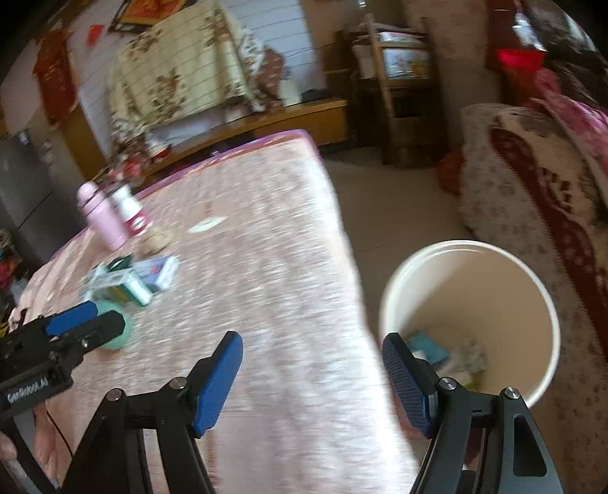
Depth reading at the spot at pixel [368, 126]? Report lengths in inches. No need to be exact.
57 inches

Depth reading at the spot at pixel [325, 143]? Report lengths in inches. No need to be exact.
53 inches

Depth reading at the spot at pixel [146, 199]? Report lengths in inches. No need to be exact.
24 inches

